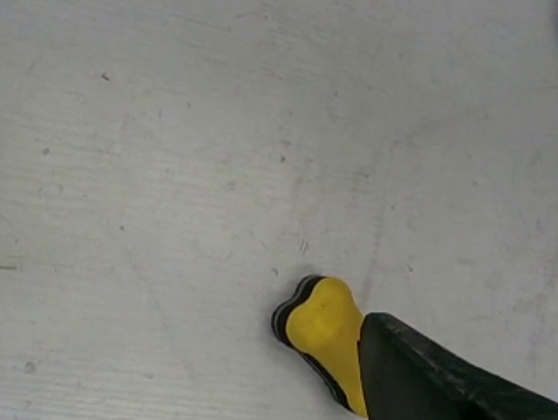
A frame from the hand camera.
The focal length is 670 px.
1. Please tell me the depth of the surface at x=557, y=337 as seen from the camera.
Somewhere near 41.9 centimeters.
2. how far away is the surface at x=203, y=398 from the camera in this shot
31.3 centimeters from the camera.
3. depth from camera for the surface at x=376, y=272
It's 36.1 centimeters away.
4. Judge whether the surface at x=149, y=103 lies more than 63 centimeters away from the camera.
no
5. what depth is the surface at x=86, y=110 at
Approximately 29.3 centimeters.
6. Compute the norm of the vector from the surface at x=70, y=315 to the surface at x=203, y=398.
I'd say 7.6 centimeters.
